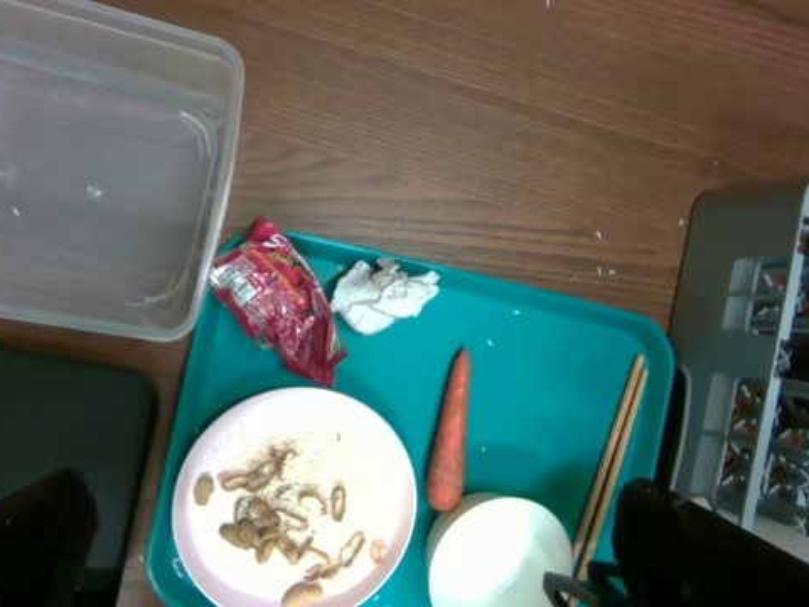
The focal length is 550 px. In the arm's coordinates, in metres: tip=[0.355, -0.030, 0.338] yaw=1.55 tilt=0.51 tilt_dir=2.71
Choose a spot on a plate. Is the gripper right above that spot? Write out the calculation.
Plate: at (314, 420)
Spot straight below the gripper: (259, 350)
Error right in the image ~ 0.042 m
Error up in the image ~ -0.054 m
Image right, in the arm's axes = (cos(yaw), sin(yaw)) = (cos(1.55), sin(1.55)) = (0.021, 1.000)
Image up, in the arm's axes = (-sin(yaw), cos(yaw)) = (-1.000, 0.021)
Move = error right * image right + error up * image up = 0.042 * (0.021, 1.000) + (-0.054) * (-1.000, 0.021) = (0.055, 0.041) m
Goal = tip + move = (0.355, -0.030) + (0.055, 0.041) = (0.410, 0.011) m
Distance to move = sqrt(0.055**2 + 0.041**2) = 0.069 m
Lined up (within 0.02 m)? 0.069 >= 0.02, so no
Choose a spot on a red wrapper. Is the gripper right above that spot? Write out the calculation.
Red wrapper: at (265, 284)
Spot straight below the gripper: (259, 350)
Error right in the image ~ 0.003 m
Error up in the image ~ 0.051 m
Image right, in the arm's axes = (cos(yaw), sin(yaw)) = (cos(1.55), sin(1.55)) = (0.021, 1.000)
Image up, in the arm's axes = (-sin(yaw), cos(yaw)) = (-1.000, 0.021)
Move = error right * image right + error up * image up = 0.003 * (0.021, 1.000) + 0.051 * (-1.000, 0.021) = (-0.051, 0.004) m
Goal = tip + move = (0.355, -0.030) + (-0.051, 0.004) = (0.304, -0.026) m
Distance to move = sqrt((-0.051)**2 + 0.004**2) = 0.051 m
Lined up (within 0.02 m)? 0.051 >= 0.02, so no
